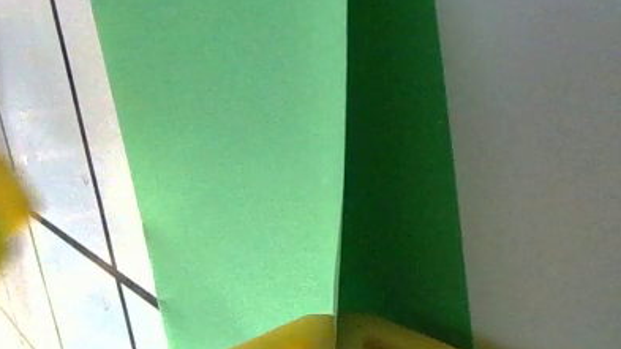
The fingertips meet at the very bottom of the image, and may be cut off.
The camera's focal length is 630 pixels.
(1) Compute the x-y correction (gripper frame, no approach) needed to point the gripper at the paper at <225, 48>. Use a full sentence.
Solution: Aligning the claw with the paper at <225, 48> in the gripper frame takes 0.018 m left and 0.035 m up.
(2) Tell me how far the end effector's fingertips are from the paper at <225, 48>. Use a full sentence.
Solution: The distance separating the paper at <225, 48> from the fingertips is 0.052 m.
